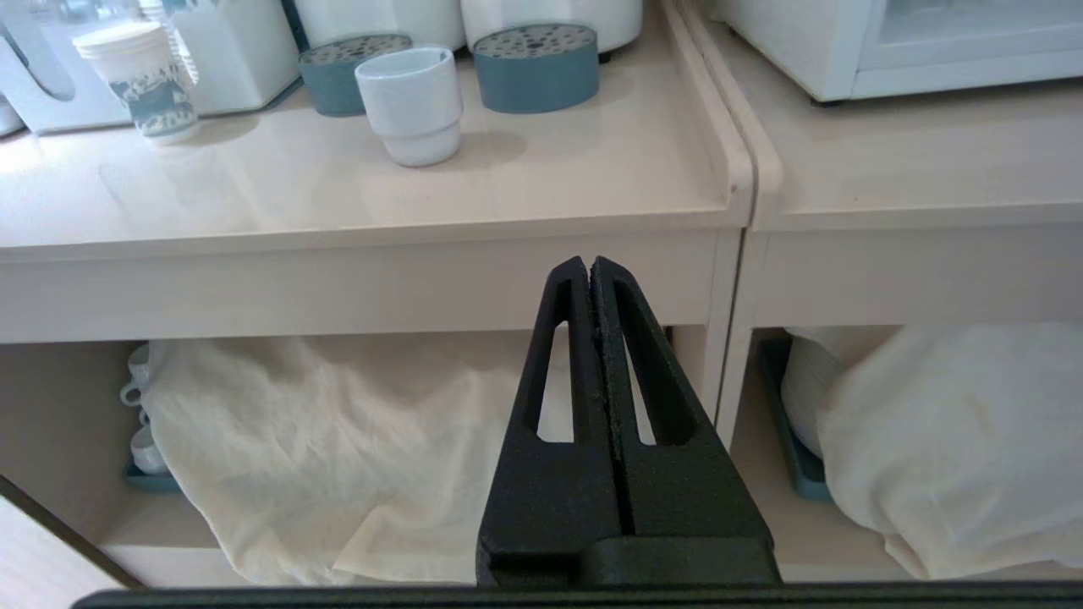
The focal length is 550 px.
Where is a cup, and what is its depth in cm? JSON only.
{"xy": [408, 79], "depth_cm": 39.1}
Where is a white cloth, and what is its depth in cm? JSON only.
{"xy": [953, 413], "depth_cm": 57.5}
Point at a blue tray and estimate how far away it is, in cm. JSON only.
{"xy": [802, 462], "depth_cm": 71.2}
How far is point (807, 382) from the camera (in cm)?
68.6
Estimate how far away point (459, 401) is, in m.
0.646
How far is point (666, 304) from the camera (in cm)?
40.3
